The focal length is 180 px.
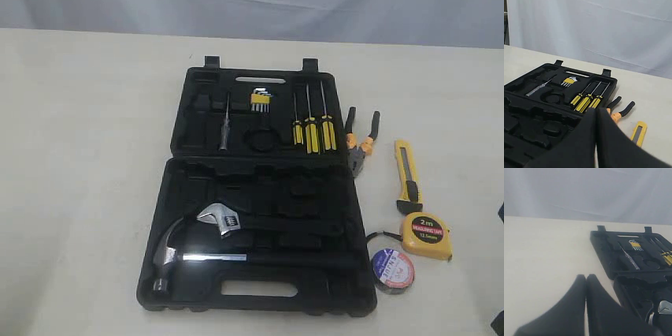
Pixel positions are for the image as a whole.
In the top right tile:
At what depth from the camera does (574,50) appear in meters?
1.20

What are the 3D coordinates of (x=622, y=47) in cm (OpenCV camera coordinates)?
(21.6, -23.2, 110.5)

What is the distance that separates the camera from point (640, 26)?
102.1 cm

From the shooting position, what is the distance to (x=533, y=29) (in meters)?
1.21

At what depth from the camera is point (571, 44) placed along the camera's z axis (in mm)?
1187

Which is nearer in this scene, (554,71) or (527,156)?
(527,156)

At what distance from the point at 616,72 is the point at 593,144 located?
604mm

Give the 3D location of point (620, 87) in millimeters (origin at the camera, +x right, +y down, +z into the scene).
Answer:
(105, 11, 572)

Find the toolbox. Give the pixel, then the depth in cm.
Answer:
(520,87), 52.3 cm

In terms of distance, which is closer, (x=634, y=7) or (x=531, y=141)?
(x=531, y=141)

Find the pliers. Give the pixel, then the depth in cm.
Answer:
[626, 110], 44.4 cm

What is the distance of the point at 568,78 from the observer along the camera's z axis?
0.56m

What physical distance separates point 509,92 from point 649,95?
398 millimetres

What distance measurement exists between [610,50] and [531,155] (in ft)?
3.04

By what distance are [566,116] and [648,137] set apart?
0.18 meters

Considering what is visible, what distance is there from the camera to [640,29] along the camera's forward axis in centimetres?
102.6

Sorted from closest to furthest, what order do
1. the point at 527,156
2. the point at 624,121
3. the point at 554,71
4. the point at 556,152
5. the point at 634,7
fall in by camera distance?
1. the point at 556,152
2. the point at 527,156
3. the point at 624,121
4. the point at 554,71
5. the point at 634,7

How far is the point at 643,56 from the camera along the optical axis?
42.53 inches

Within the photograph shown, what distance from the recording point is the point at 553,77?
1.899ft
